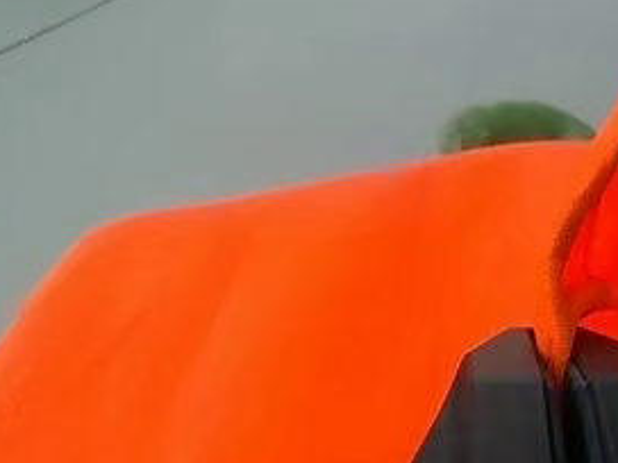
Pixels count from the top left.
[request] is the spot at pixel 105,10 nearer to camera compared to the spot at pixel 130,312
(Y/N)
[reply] N
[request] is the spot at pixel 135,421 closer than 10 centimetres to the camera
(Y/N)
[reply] N
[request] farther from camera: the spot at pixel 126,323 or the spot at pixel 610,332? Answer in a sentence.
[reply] In this photo, of the spot at pixel 126,323 and the spot at pixel 610,332, the more distant one is the spot at pixel 126,323.
